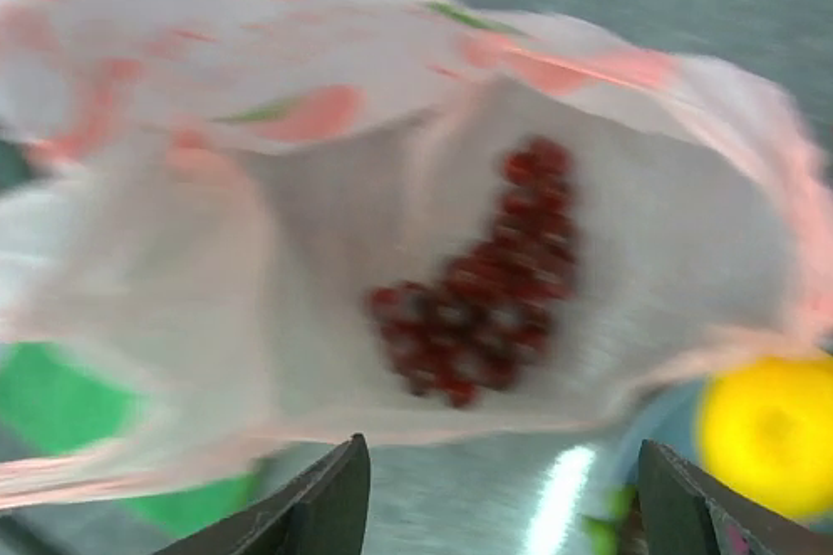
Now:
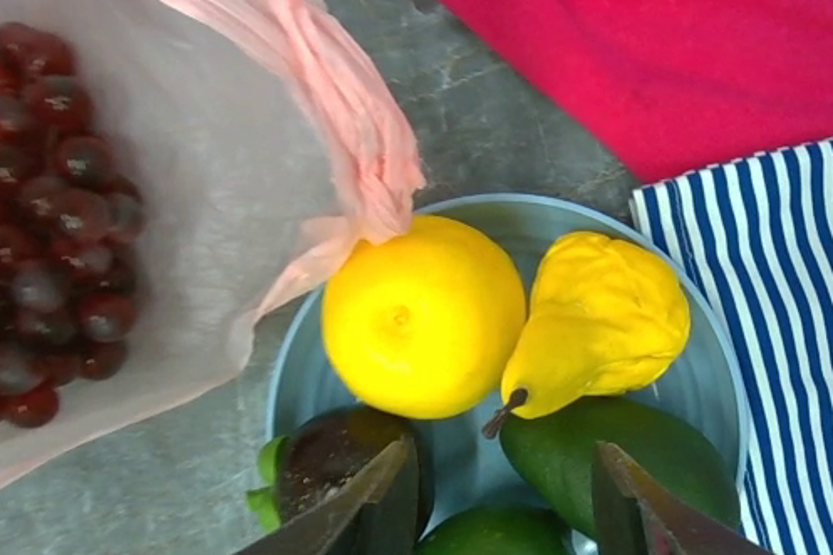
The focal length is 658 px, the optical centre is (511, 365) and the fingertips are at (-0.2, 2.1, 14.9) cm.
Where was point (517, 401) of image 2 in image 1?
out of view
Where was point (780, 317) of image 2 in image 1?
out of view
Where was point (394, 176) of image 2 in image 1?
[825, 311]
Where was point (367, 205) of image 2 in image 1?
[800, 327]
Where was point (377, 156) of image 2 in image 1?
[822, 294]
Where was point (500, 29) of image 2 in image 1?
out of view
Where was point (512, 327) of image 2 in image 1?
out of view
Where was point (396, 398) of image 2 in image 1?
[750, 485]
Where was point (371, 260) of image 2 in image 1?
[765, 371]
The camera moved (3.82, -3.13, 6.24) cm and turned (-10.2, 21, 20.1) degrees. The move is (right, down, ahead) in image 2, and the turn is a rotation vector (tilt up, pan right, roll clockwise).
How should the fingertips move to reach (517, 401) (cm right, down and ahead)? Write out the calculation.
Same point in image 1: out of view, so can't triangulate
Depth by eye ≈ 20.6 cm
Right of the camera = (x − centre x) × depth / focal length = (517 − 511) × 20.6 / 658 = 0.2 cm
Down from the camera = (y − centre y) × depth / focal length = (401 − 365) × 20.6 / 658 = 1.1 cm
Offset = (right, down, depth) − fingertips = (0.2, 1.1, 20.6) − (-0.2, 2.1, 14.9) = (0.4, -1.0, 5.7) cm
Would the fingertips close on that exact spot? no
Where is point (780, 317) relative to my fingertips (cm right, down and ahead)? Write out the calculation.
Same point in image 1: out of view, so can't triangulate
Depth by eye ≈ 26.3 cm
Right of the camera = (x − centre x) × depth / focal length = (780 − 511) × 26.3 / 658 = 10.8 cm
Down from the camera = (y − centre y) × depth / focal length = (317 − 365) × 26.3 / 658 = -1.9 cm
Offset = (right, down, depth) − fingertips = (10.8, -1.9, 26.3) − (-0.2, 2.1, 14.9) = (11.0, -4.0, 11.4) cm
Would the fingertips close on that exact spot? no
